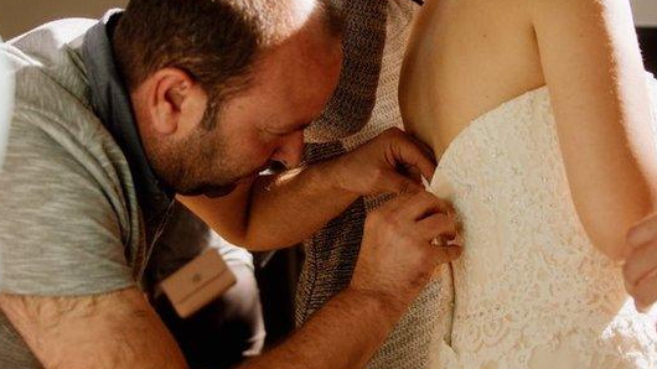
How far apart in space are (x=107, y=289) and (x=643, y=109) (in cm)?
61

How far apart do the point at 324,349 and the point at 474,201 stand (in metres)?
0.26

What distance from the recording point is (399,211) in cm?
125

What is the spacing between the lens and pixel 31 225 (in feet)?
3.56

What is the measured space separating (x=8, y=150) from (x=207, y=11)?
0.31 metres

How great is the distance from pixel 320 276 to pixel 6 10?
3.71 meters

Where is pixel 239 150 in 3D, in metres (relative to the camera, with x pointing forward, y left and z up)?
(1.31, 0.12, 0.05)

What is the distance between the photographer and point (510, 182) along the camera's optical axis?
1.17m

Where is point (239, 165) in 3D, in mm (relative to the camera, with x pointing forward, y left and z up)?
(1323, 119, 26)

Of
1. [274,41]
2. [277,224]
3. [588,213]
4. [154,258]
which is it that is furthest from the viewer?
[154,258]

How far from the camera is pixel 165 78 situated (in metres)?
1.26

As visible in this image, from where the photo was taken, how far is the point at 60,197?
1.11 meters

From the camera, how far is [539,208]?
45.4 inches

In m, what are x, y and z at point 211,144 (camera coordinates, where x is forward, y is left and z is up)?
(1.30, 0.16, 0.05)

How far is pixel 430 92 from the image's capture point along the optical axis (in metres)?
1.30

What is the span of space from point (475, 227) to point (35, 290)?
53 cm

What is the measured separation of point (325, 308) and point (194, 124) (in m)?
0.29

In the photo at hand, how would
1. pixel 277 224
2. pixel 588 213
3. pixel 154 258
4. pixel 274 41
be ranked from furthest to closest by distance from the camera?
pixel 154 258
pixel 277 224
pixel 274 41
pixel 588 213

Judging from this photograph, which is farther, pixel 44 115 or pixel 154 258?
pixel 154 258

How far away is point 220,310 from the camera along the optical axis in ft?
9.82

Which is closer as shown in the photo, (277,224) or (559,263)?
(559,263)

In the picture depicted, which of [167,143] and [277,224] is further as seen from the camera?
[277,224]

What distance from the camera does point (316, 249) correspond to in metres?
1.78
